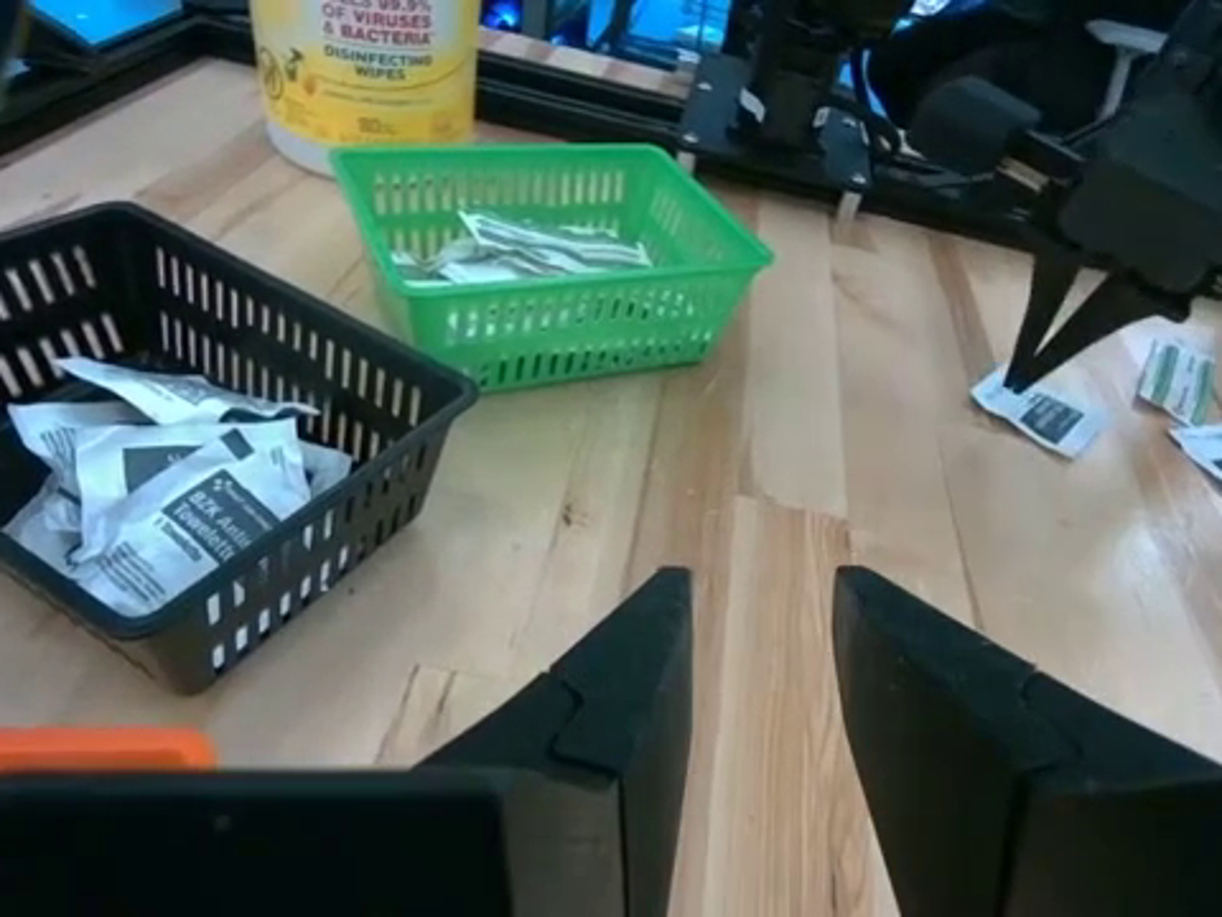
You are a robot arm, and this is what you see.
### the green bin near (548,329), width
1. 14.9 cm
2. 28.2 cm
1.

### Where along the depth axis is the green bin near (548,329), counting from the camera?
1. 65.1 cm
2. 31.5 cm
2.

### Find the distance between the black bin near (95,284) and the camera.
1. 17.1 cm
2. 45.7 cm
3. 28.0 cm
3.

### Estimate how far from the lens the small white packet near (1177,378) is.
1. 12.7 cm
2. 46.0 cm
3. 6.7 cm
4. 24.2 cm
2.

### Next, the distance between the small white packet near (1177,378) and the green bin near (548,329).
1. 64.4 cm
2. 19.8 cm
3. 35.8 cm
3.

